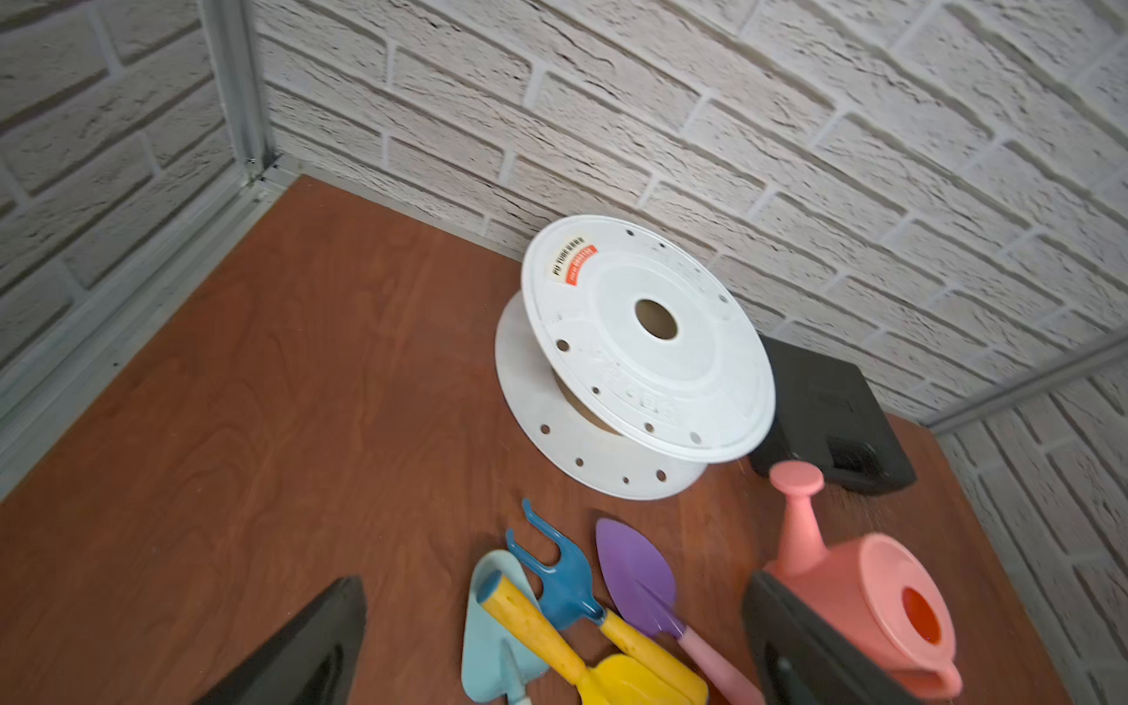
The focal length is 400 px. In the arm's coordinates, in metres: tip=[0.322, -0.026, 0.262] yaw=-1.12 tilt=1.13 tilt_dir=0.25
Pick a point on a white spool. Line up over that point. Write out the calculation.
White spool: pixel (628, 319)
Where the gripper would land: (416, 640)
Error right in the picture ≈ 0.146 m
Error up in the picture ≈ 0.256 m
Picture right, in the arm's axes = (cos(yaw), sin(yaw)) = (cos(-1.12), sin(-1.12)) = (0.436, -0.900)
Picture up, in the arm's axes = (-sin(yaw), cos(yaw)) = (0.900, 0.436)
Move = error right × picture right + error up × picture up = 0.146 × (0.436, -0.900) + 0.256 × (0.900, 0.436) = (0.294, -0.020) m
Target = tip + move = (0.322, -0.026) + (0.294, -0.020) = (0.616, -0.046) m
Distance to move = √(0.294² + (-0.020)²) = 0.295 m
Lined up before the move (within 0.02 m)? 0.295 ≥ 0.02, so no
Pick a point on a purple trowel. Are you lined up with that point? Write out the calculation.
Purple trowel: pixel (632, 564)
Where the gripper would land: (416, 640)
Error right in the picture ≈ 0.182 m
Error up in the picture ≈ 0.059 m
Picture right, in the arm's axes = (cos(yaw), sin(yaw)) = (cos(-1.12), sin(-1.12)) = (0.436, -0.900)
Picture up, in the arm's axes = (-sin(yaw), cos(yaw)) = (0.900, 0.436)
Move = error right × picture right + error up × picture up = 0.182 × (0.436, -0.900) + 0.059 × (0.900, 0.436) = (0.132, -0.138) m
Target = tip + move = (0.322, -0.026) + (0.132, -0.138) = (0.454, -0.164) m
Distance to move = √(0.132² + (-0.138)²) = 0.191 m
Lined up (within 0.02 m)? 0.191 ≥ 0.02, so no
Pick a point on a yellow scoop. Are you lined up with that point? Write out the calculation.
Yellow scoop: pixel (620, 681)
Where the gripper would land: (416, 640)
Error right in the picture ≈ 0.159 m
Error up in the picture ≈ -0.023 m
Picture right, in the arm's axes = (cos(yaw), sin(yaw)) = (cos(-1.12), sin(-1.12)) = (0.436, -0.900)
Picture up, in the arm's axes = (-sin(yaw), cos(yaw)) = (0.900, 0.436)
Move = error right × picture right + error up × picture up = 0.159 × (0.436, -0.900) + (-0.023) × (0.900, 0.436) = (0.049, -0.153) m
Target = tip + move = (0.322, -0.026) + (0.049, -0.153) = (0.371, -0.179) m
Distance to move = √(0.049² + (-0.153)²) = 0.161 m
Lined up (within 0.02 m)? 0.161 ≥ 0.02, so no
